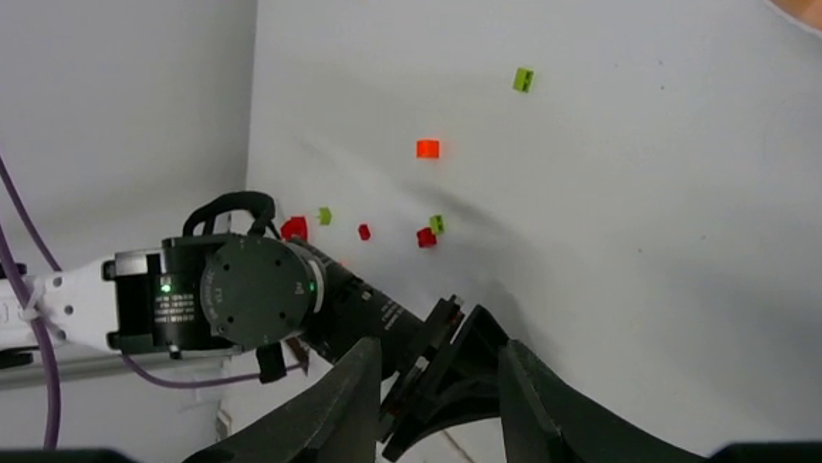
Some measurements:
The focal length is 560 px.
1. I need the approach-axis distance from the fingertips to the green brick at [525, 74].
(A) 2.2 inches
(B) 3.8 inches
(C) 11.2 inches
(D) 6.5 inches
C
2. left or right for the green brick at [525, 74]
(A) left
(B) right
B
